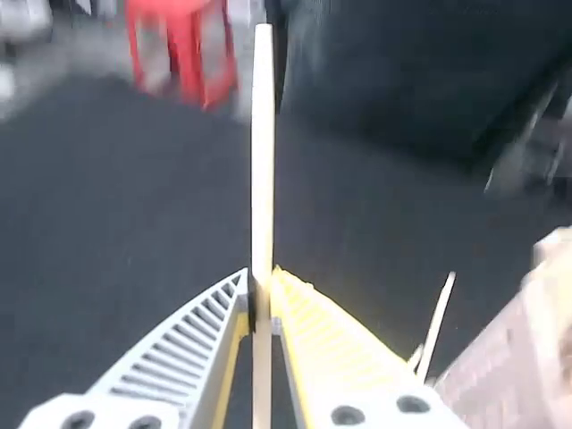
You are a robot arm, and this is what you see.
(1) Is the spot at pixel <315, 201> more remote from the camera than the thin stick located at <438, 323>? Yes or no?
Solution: yes
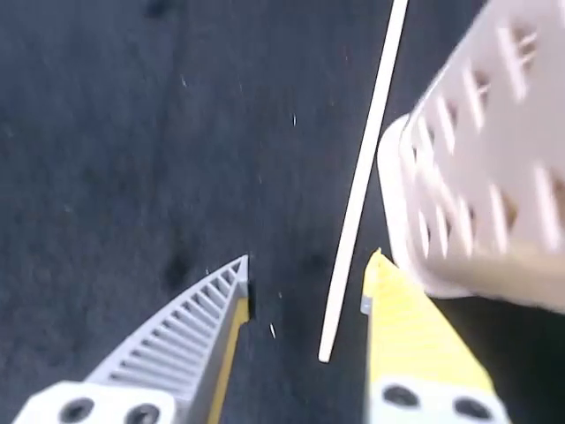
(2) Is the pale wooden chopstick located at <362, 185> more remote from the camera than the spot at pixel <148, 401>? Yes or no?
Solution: yes
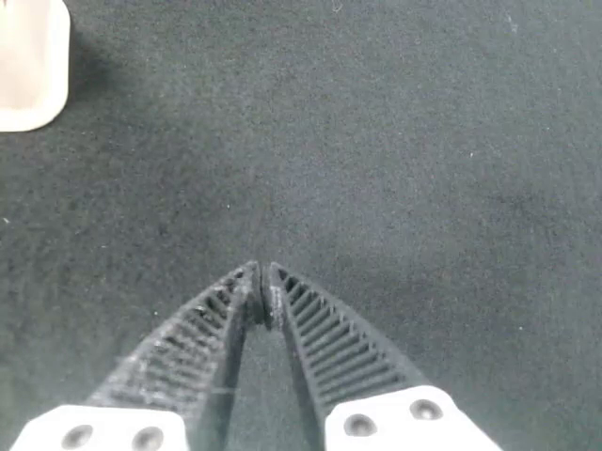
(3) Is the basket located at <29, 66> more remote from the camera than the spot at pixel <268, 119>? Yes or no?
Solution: no
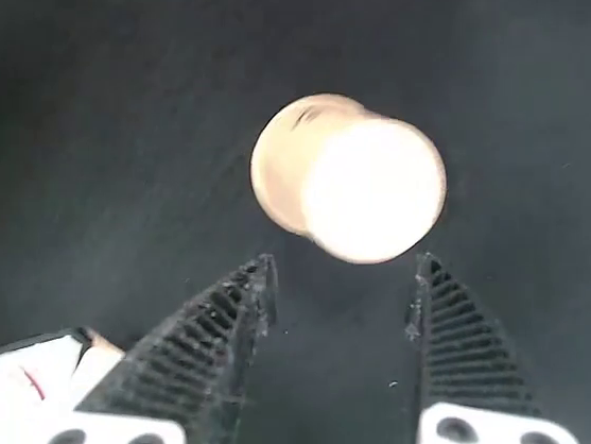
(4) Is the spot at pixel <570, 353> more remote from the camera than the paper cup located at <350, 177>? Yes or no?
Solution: yes
